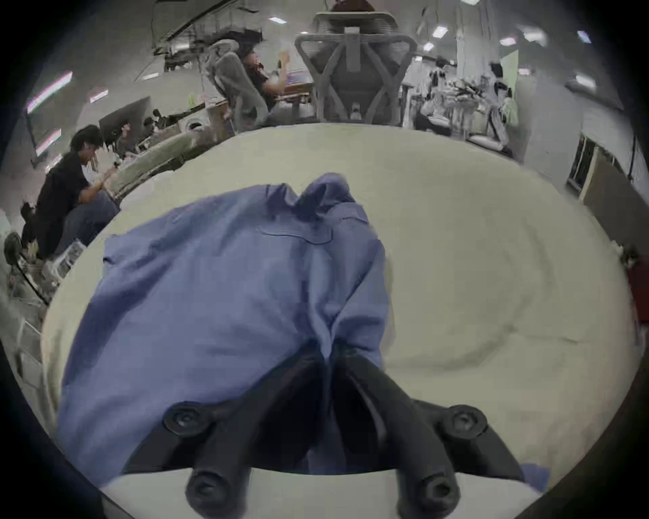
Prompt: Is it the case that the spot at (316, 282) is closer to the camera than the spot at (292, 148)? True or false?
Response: True

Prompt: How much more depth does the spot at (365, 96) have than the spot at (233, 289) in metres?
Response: 0.543

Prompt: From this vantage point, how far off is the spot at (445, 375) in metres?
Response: 0.091

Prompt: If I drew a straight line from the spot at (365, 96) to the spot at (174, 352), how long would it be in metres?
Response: 1.058

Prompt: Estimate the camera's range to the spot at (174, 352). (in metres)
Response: 0.100

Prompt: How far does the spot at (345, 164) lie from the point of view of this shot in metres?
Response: 0.309

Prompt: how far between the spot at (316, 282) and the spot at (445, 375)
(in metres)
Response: 0.106

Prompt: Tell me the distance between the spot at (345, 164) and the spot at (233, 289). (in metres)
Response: 0.278

